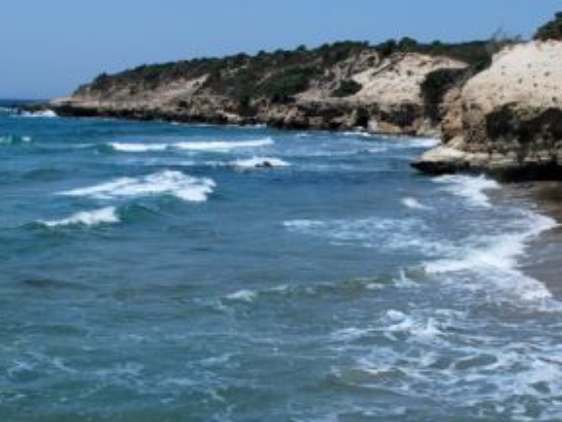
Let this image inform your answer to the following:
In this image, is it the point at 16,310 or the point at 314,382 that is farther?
the point at 16,310

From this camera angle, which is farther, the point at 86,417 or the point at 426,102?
the point at 426,102

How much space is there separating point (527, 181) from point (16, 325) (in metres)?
24.7

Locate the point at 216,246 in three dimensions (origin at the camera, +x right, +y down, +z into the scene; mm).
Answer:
(-1495, 827, 22665)

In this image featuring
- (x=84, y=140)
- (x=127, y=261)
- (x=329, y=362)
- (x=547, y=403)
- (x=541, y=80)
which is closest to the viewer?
(x=547, y=403)

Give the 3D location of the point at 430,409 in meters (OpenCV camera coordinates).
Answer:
(1.72, 2.27, 10.70)

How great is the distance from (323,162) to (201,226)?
23654 millimetres

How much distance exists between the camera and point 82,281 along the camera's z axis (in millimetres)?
18513

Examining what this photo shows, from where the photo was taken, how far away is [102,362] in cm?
1299

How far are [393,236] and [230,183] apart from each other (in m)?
16.0

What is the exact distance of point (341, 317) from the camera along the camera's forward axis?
49.8 ft

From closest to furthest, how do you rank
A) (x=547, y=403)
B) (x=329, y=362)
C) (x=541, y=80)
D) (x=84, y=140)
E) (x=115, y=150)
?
1. (x=547, y=403)
2. (x=329, y=362)
3. (x=541, y=80)
4. (x=115, y=150)
5. (x=84, y=140)

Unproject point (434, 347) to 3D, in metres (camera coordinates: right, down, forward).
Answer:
(2.19, 1.93, 13.22)

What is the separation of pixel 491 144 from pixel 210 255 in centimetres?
1907

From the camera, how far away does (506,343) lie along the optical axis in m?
13.3

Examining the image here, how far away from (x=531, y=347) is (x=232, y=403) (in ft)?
14.7

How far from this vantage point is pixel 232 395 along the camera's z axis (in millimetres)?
11441

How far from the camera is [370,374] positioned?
477 inches

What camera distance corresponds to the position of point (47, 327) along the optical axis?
14913mm

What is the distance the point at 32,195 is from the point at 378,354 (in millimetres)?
23110

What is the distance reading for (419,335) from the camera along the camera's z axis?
13862 mm

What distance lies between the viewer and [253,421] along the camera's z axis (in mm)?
10582
